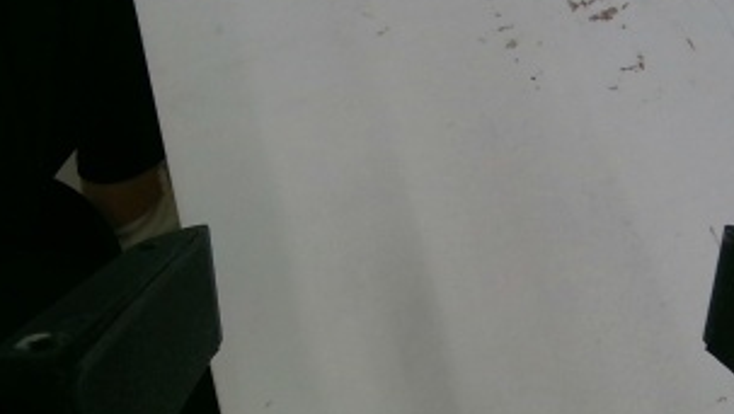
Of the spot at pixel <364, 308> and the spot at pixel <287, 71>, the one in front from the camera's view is the spot at pixel <364, 308>.
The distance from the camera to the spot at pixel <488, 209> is 24.7 cm.
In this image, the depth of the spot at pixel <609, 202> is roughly 24.3 cm.
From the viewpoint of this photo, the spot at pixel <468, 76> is 26.9 cm away.
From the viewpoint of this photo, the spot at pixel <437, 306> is 23.6 cm away.
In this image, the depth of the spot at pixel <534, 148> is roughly 25.4 cm.
